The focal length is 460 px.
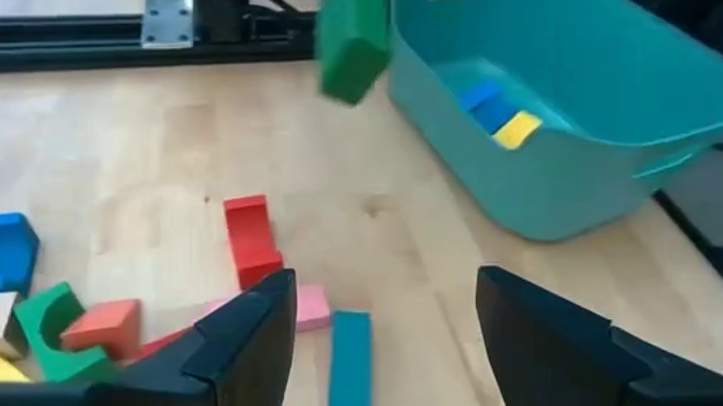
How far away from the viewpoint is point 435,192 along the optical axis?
1.300 feet

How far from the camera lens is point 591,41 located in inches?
17.35

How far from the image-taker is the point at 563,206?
0.331 m

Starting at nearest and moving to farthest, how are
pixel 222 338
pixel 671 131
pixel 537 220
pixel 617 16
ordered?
pixel 222 338 → pixel 537 220 → pixel 671 131 → pixel 617 16

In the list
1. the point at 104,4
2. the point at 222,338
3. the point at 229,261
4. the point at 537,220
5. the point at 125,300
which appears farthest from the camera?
the point at 104,4

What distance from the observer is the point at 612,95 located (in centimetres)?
43.2

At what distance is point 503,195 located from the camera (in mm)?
352

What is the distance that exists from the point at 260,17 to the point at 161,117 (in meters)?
0.166

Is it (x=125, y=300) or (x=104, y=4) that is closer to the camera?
(x=125, y=300)

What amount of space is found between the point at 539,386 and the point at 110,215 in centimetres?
34.0

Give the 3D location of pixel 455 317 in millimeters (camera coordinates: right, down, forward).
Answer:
(64, 79, 317)

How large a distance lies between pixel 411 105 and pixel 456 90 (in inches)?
3.50

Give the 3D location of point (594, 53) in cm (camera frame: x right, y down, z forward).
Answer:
(21.7, -14.0, 44.0)

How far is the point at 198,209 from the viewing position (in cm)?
35.3

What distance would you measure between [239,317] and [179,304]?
0.803 feet

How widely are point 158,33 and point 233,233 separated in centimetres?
26.7

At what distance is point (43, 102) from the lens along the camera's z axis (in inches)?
16.22

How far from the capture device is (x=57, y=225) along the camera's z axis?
0.326 meters

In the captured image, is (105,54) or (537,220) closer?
(537,220)

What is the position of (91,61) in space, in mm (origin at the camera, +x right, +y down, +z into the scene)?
(-269, -141, 450)

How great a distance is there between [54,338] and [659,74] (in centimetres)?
48.0

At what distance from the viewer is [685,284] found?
0.361m

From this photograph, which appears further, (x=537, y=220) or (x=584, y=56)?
(x=584, y=56)
